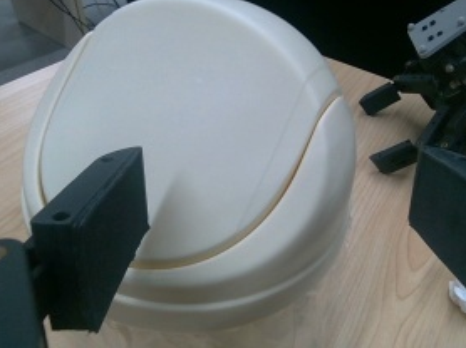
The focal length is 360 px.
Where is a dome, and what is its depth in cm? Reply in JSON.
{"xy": [196, 129], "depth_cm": 11.6}
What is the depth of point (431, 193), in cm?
9.0
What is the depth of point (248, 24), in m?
0.116
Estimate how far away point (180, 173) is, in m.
0.113
